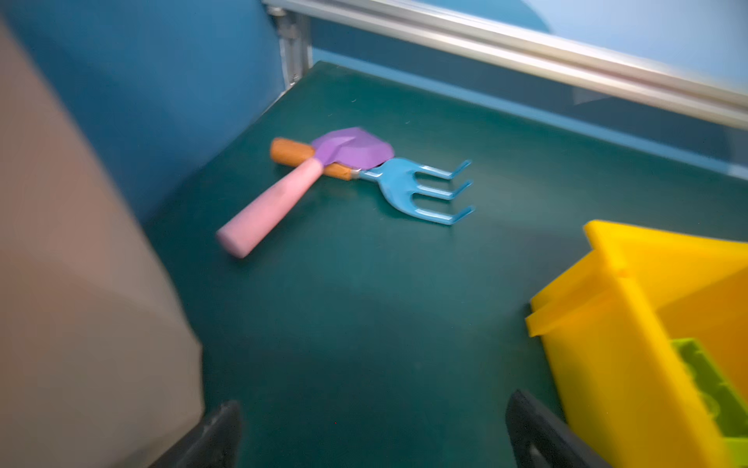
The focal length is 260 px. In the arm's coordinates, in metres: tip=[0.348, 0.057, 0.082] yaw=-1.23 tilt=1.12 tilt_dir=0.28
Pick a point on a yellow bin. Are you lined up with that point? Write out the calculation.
Yellow bin: at (658, 286)
Where the gripper would land if lowered straight down: (352, 426)
Error right in the picture ≈ 0.206 m
Error up in the picture ≈ 0.072 m
Picture right, in the arm's axes = (cos(yaw), sin(yaw)) = (cos(-1.23), sin(-1.23)) = (0.334, -0.942)
Picture up, in the arm's axes = (-sin(yaw), cos(yaw)) = (0.942, 0.334)
Move = error right × picture right + error up × picture up = 0.206 × (0.334, -0.942) + 0.072 × (0.942, 0.334) = (0.137, -0.170) m
New position = tip + move = (0.348, 0.057) + (0.137, -0.170) = (0.485, -0.113) m
Length of the move = √(0.137² + (-0.170)²) = 0.218 m
Lined up (within 0.02 m)? 0.218 ≥ 0.02, so no
